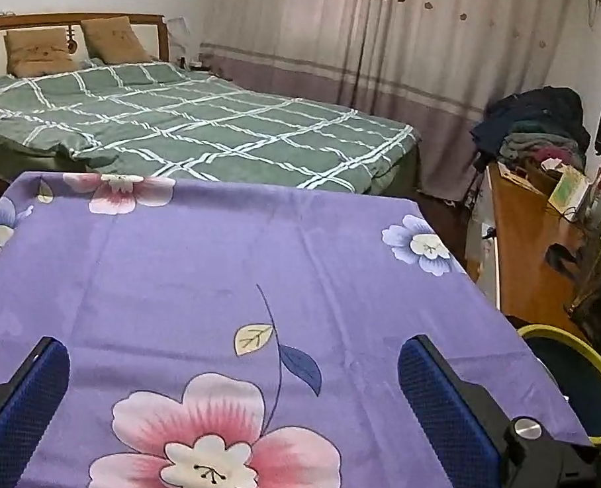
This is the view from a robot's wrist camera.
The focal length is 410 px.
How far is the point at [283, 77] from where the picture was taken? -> Looks like 3.233 m.
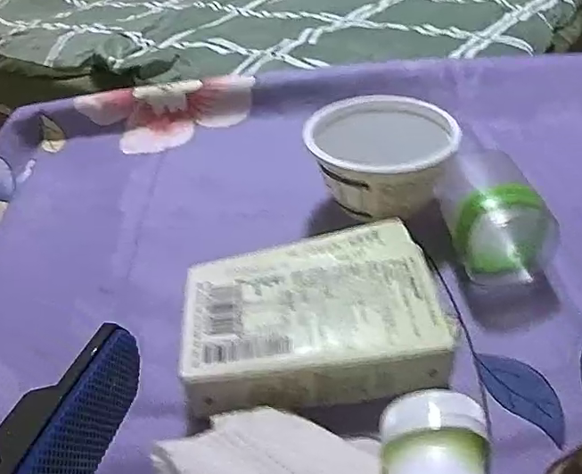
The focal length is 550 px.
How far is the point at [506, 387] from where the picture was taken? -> Looks like 0.233 m.
